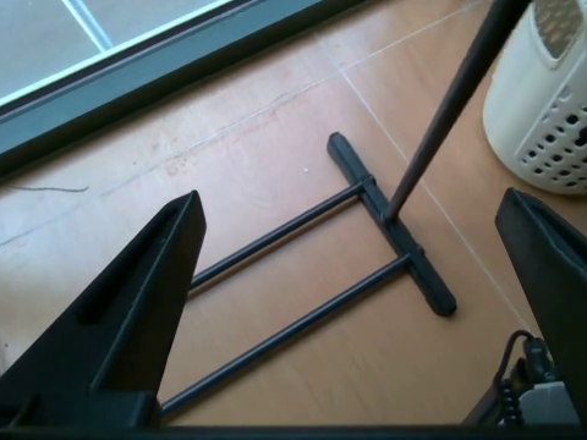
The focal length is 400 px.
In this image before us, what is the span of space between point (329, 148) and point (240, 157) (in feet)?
0.618

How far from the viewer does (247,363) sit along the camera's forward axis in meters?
0.727

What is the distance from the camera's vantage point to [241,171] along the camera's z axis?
838 mm

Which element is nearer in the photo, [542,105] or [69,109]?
[542,105]

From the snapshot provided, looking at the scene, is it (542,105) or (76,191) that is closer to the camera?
(542,105)

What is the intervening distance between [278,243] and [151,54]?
49.2 centimetres

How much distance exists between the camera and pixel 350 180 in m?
0.801

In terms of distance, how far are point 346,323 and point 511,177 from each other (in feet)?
1.509

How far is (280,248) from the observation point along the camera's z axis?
78.9 cm

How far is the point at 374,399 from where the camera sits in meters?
0.700

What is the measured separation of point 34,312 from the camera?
2.601ft

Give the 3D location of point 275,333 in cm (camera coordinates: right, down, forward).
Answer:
(-3.3, 21.3, 74.9)

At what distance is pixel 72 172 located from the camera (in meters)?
0.865

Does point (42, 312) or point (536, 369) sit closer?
point (536, 369)

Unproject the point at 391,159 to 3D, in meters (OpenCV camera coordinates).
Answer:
(0.208, -0.127, 0.825)

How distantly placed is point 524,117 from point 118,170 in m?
0.793

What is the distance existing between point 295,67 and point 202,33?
212 mm

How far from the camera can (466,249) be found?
761 millimetres

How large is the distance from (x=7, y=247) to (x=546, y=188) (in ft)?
3.579

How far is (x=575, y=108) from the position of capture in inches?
21.12

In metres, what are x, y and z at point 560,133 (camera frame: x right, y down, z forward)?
(0.425, -0.138, 0.597)
